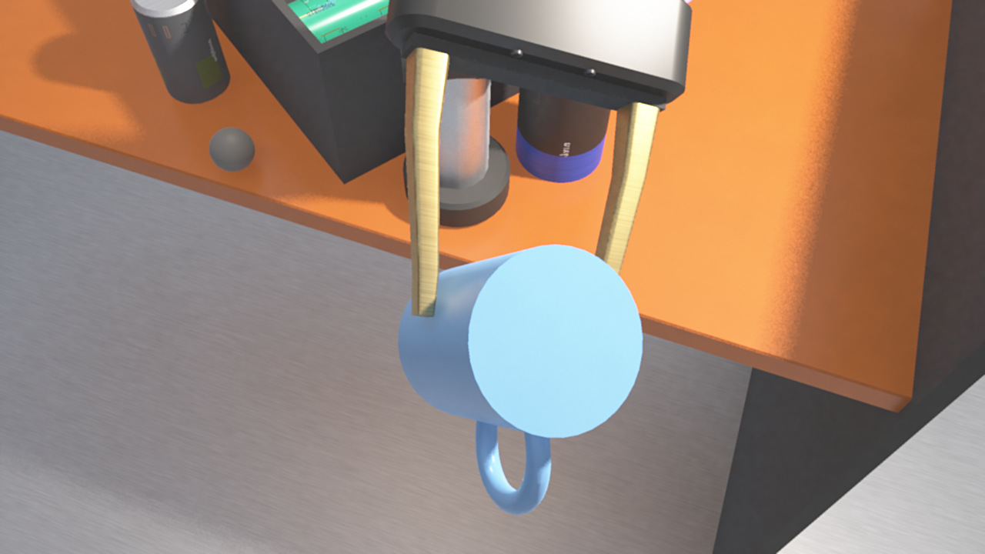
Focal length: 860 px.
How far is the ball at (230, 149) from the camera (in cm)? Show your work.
Physical size ≈ 4.1 cm
Edge pixels: (209, 149), (254, 149)
Size in the image = 254 - 209 = 45 px
Depth = focal length * physical size / size in the image = 860 * 4.1 / 45 = 78.4 cm
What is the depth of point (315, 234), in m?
1.75
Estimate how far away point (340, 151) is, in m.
0.80
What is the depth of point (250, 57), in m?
0.90
